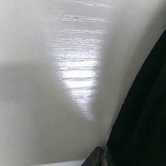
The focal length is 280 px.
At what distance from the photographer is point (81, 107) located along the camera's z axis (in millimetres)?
131

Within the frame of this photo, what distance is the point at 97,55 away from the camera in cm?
12.1

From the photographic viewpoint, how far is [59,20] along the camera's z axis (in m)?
0.11

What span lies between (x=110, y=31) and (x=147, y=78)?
0.03 m

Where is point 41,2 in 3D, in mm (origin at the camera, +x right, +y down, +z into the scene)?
(-14, -28, 105)

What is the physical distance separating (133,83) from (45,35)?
0.155ft

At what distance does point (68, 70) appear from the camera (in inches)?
4.73

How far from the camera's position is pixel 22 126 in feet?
0.41

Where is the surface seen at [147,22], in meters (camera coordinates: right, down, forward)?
(0.028, -0.026, 0.121)

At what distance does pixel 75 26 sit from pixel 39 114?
0.04 m

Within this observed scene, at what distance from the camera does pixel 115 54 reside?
12.4cm

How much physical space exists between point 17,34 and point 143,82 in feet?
0.20

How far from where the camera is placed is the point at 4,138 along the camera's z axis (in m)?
0.13

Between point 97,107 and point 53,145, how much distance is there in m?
0.03

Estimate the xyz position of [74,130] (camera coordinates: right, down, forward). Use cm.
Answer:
(-0.4, 2.3, 13.6)

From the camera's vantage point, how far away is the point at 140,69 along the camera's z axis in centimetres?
13.1

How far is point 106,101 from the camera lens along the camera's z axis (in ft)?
0.44

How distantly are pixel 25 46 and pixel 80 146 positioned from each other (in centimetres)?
5.9
